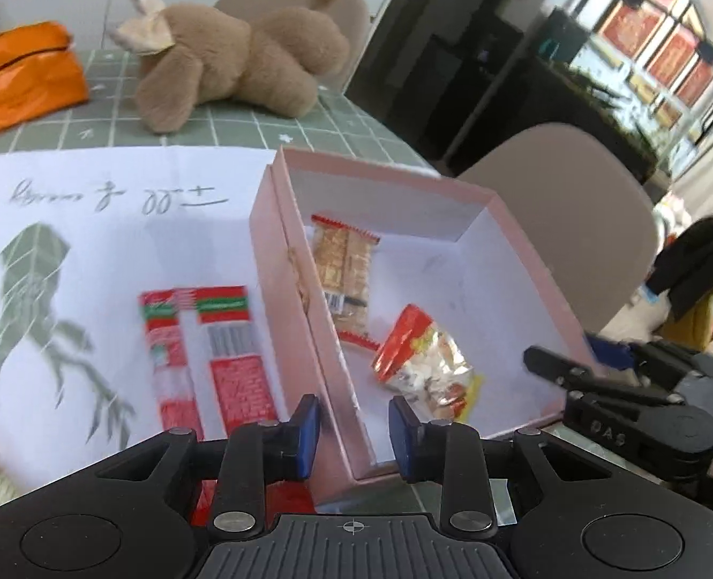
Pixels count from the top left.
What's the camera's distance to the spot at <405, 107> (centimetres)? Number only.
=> 214.9
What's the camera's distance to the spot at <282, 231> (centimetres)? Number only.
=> 21.4
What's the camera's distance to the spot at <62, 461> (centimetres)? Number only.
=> 13.2
